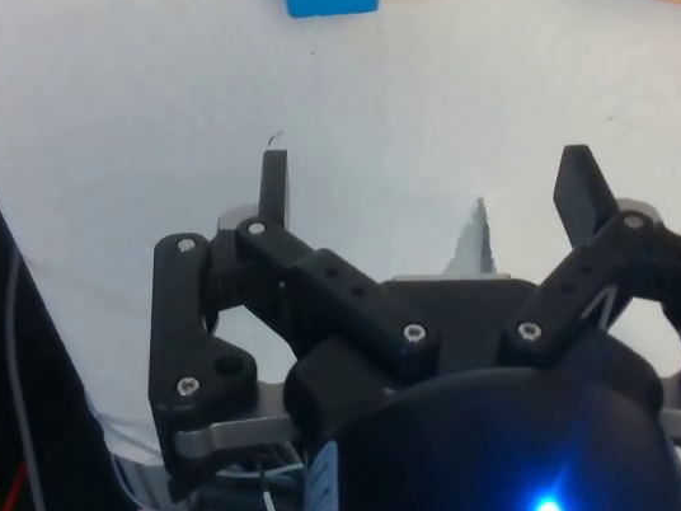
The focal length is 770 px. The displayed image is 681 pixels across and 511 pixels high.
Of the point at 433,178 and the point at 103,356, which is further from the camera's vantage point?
the point at 103,356

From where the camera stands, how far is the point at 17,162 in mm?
576

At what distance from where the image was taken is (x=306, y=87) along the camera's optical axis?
0.516m

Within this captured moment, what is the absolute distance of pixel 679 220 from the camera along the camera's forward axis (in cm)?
57.0

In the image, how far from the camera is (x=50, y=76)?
0.525m

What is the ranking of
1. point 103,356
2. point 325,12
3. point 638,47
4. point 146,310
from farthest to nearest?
point 103,356
point 146,310
point 638,47
point 325,12

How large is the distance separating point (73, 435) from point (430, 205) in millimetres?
696

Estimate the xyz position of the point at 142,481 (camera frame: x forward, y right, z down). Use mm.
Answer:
(888, -228, 260)

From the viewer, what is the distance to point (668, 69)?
491 mm

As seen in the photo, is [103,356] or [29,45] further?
[103,356]

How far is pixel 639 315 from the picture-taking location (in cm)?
64.1

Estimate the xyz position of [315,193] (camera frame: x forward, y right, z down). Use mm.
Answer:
(577, -19, -46)

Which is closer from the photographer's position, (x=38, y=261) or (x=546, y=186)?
(x=546, y=186)

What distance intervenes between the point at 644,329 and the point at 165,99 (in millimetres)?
426

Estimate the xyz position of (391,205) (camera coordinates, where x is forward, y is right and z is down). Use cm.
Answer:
(57.9, 3.9, -3.8)

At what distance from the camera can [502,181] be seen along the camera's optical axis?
1.831 ft

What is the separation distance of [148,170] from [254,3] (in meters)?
0.160

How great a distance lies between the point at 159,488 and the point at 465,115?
600mm

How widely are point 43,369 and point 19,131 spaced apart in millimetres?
590

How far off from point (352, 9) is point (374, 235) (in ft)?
0.700

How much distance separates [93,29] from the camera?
0.498 metres

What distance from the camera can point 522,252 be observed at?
603mm

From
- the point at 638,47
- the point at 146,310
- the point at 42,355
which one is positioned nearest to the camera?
the point at 638,47
